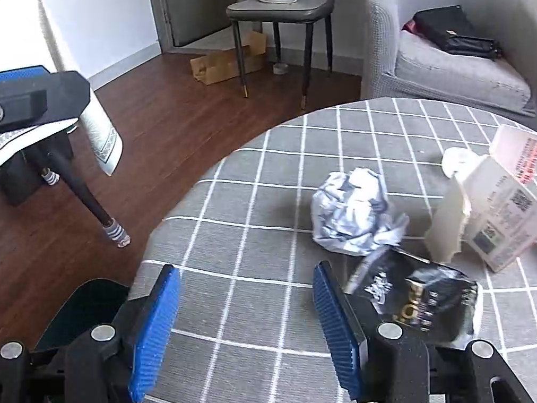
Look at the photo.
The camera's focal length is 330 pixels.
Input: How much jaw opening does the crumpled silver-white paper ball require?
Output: 1.8 inches.
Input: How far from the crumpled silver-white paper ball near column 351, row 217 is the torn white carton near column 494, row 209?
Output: 3.3 inches.
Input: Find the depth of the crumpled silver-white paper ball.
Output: 6.6 inches.
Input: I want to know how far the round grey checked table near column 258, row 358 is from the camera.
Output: 5.8 inches.
